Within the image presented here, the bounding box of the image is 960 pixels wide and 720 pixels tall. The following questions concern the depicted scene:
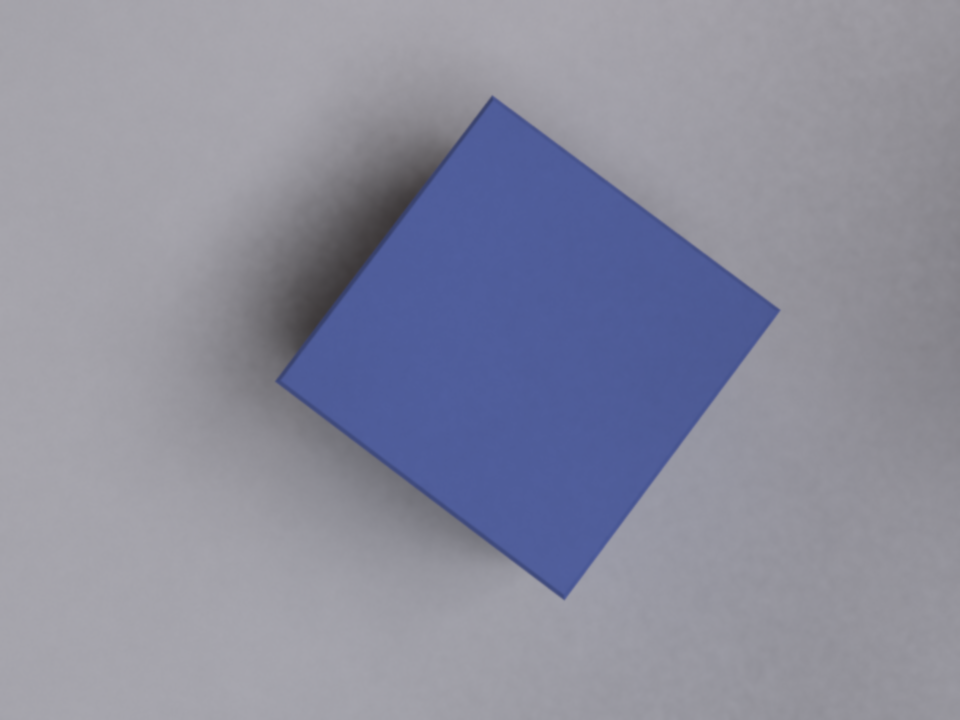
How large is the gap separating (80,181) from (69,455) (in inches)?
2.15

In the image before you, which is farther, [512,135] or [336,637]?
[336,637]

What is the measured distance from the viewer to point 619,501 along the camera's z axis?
21.5 cm

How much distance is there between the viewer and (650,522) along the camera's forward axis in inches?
10.69

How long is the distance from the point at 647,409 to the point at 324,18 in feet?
0.371

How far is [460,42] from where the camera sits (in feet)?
0.905

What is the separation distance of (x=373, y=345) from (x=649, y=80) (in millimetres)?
95

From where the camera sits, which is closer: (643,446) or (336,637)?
(643,446)

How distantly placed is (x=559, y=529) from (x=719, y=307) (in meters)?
0.043

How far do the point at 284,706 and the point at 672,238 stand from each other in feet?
0.404

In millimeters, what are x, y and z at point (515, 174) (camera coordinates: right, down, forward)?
(6, -29, 217)

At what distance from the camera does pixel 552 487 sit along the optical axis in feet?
0.706

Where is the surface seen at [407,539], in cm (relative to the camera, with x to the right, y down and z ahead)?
(-1.4, 3.5, 27.1)

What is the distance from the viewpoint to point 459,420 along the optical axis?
216 mm

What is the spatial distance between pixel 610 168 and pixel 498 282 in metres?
0.068

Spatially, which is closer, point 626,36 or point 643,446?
point 643,446

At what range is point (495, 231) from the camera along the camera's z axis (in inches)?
8.54

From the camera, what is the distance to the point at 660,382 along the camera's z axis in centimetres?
21.6

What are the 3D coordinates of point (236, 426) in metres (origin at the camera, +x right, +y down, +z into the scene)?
(-0.048, 0.013, 0.273)

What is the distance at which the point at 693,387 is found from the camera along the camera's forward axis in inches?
8.49

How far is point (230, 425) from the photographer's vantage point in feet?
0.894
